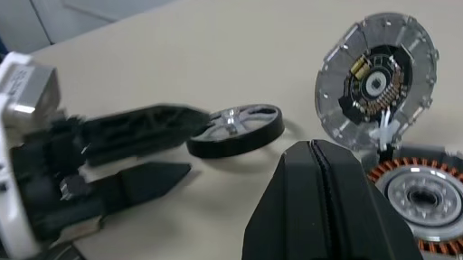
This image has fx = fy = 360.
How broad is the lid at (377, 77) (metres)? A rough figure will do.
0.09 metres
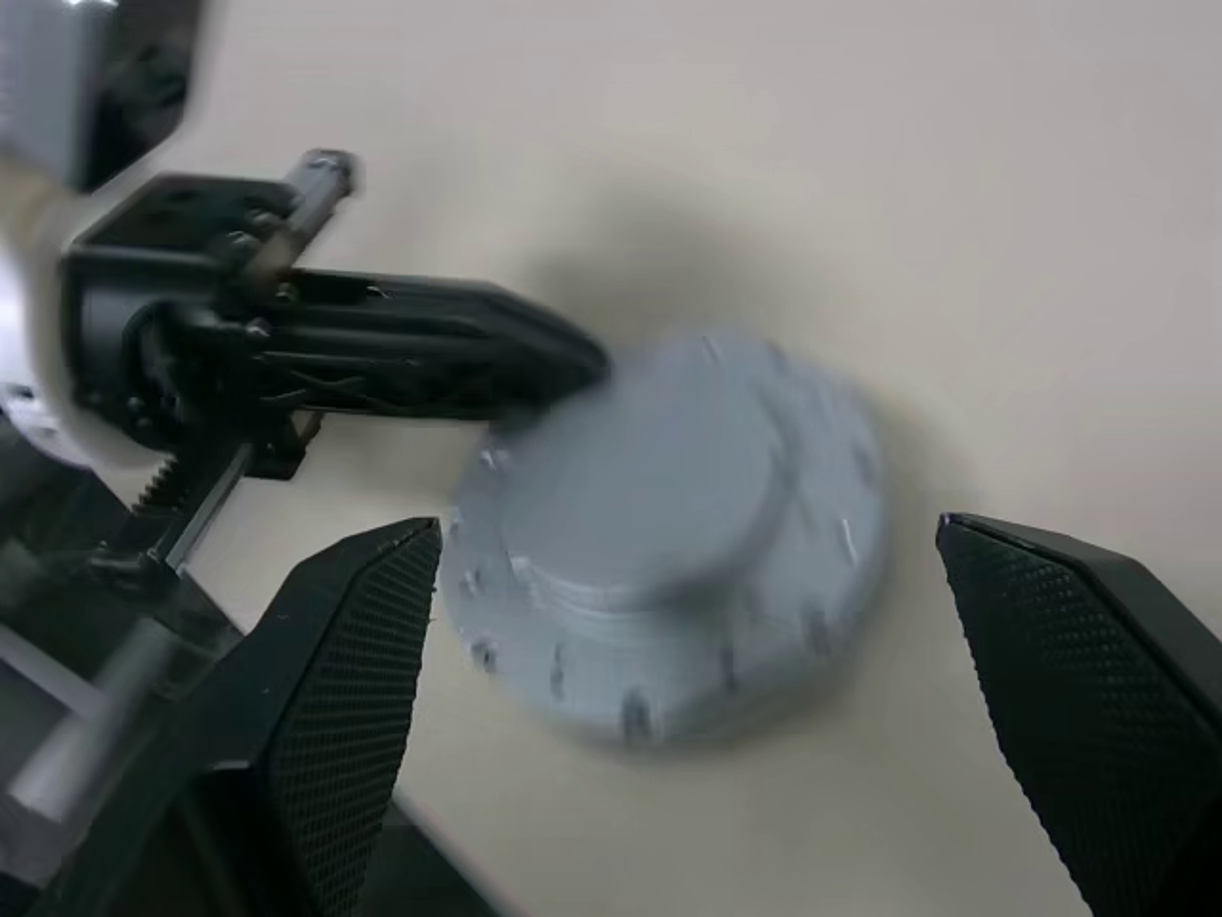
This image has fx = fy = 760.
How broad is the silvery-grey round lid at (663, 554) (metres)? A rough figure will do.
0.09 metres
